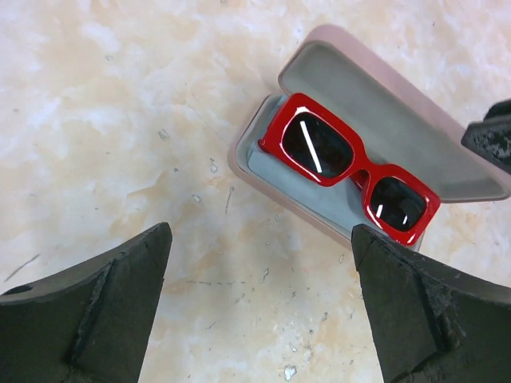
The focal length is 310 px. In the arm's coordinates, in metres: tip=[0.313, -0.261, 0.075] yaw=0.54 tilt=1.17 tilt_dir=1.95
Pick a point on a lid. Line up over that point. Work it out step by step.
Lid: at (403, 128)
Going straight down, the gripper lands at: (231, 244)
Gap right in the image ≈ 0.092 m
Gap up in the image ≈ 0.067 m
Image right, in the arm's axes = (cos(yaw), sin(yaw)) = (cos(0.54), sin(0.54)) = (0.858, 0.514)
Image up, in the arm's axes = (-sin(yaw), cos(yaw)) = (-0.514, 0.858)
Move = gap right × image right + gap up × image up = 0.092 × (0.858, 0.514) + 0.067 × (-0.514, 0.858) = (0.044, 0.105) m
New position = tip + move = (0.313, -0.261) + (0.044, 0.105) = (0.357, -0.156) m
Length of the move = √(0.044² + 0.105²) = 0.114 m
Lined up already (within 0.02 m)? 0.114 ≥ 0.02, so no
